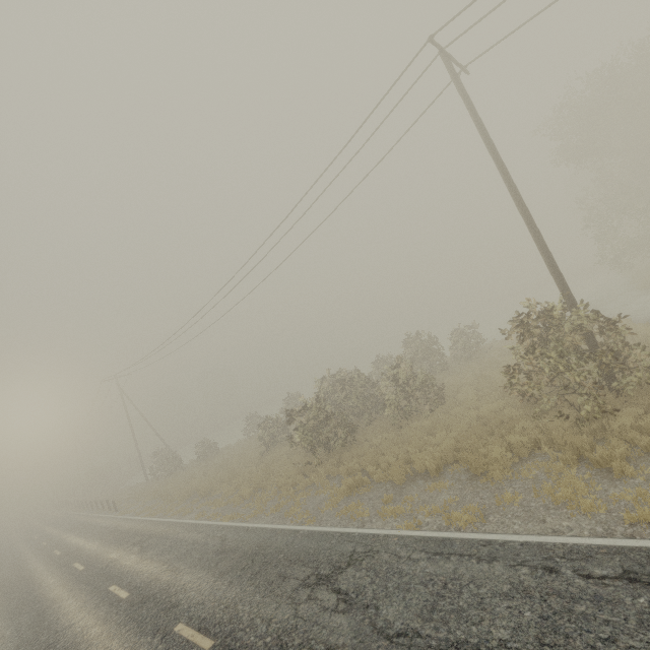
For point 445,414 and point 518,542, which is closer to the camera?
point 518,542

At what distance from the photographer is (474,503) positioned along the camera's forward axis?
7.74 meters

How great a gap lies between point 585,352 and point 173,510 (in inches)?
839

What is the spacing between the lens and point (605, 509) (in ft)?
19.5

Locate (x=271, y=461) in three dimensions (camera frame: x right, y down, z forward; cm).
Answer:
(-303, 777, 1848)

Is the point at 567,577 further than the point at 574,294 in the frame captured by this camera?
No

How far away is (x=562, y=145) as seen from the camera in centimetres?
2578

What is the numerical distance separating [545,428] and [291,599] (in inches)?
319

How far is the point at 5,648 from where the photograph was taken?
34.6 ft

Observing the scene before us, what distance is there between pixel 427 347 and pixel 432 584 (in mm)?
18026

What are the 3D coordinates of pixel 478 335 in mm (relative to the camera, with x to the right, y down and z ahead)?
(10933, 758, 23094)

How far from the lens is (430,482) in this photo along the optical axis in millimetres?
9539

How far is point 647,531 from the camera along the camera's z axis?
16.9 ft

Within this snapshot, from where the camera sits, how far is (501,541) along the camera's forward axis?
19.8ft

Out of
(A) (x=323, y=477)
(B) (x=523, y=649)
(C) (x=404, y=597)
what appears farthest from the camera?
(A) (x=323, y=477)

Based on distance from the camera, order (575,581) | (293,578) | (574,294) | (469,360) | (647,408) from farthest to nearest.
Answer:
(574,294) > (469,360) > (647,408) > (293,578) > (575,581)

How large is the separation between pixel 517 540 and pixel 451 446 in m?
4.53

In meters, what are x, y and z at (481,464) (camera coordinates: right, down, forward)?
(4.15, 3.69, 8.59)

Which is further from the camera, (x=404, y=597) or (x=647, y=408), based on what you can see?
(x=647, y=408)

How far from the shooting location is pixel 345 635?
5.39 metres
